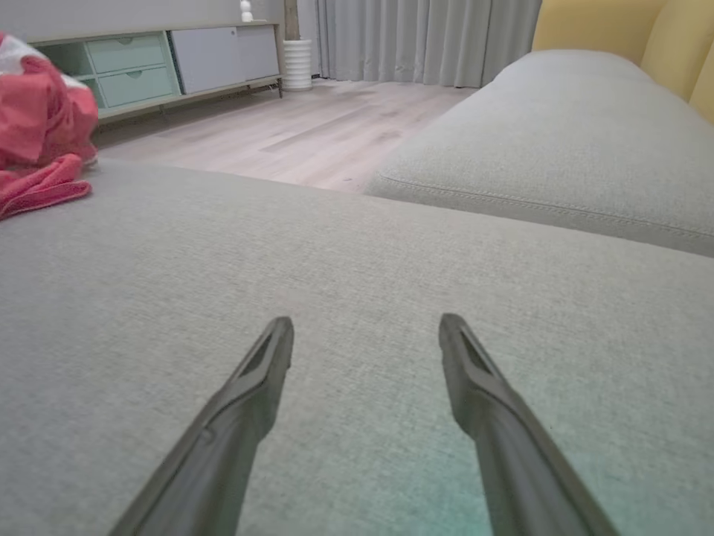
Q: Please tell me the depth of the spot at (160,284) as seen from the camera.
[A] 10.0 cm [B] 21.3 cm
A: [B] 21.3 cm
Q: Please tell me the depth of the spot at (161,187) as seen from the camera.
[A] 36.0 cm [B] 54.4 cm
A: [A] 36.0 cm
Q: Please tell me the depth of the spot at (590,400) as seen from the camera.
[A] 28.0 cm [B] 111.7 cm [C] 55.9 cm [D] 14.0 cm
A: [D] 14.0 cm
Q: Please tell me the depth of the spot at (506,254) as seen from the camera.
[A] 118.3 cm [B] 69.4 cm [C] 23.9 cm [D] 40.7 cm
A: [C] 23.9 cm
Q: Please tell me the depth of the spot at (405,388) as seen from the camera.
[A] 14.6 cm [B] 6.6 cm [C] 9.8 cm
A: [A] 14.6 cm
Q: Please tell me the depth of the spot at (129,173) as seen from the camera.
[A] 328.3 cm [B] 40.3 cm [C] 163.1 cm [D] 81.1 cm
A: [B] 40.3 cm
